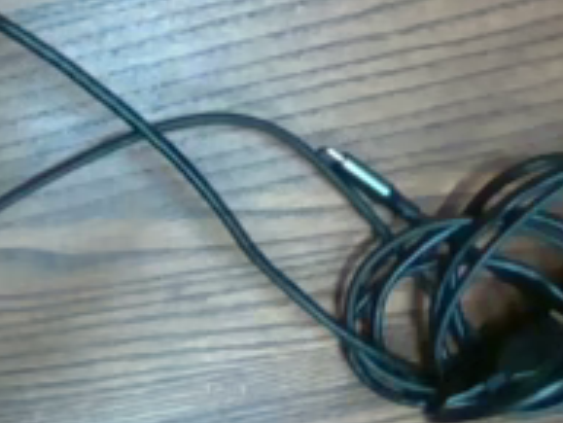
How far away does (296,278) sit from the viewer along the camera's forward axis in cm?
34.8

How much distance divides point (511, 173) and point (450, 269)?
1.60 inches

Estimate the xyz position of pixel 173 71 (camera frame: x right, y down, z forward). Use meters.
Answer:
(-0.038, -0.049, 0.327)

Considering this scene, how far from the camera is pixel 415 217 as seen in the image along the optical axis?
35.1 cm

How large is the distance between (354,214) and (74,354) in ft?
0.364

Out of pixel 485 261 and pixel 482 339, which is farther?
pixel 482 339

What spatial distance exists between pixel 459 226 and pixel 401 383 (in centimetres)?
5.9

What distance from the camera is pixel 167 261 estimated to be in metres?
0.333

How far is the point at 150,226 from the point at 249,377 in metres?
0.065

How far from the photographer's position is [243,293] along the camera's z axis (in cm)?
34.3

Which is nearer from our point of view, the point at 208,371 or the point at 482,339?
the point at 208,371

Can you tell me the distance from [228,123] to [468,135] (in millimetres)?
93

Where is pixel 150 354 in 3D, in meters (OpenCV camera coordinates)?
(-0.046, 0.049, 0.335)

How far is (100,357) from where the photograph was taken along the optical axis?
33.0 centimetres

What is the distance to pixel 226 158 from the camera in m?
0.336

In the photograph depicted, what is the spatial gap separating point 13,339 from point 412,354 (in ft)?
0.476

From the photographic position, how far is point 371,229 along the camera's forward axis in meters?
0.355

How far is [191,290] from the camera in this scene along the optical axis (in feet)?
1.105

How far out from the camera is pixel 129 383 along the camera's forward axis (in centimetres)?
33.4

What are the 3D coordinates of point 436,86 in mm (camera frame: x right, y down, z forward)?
(57, -47, 357)
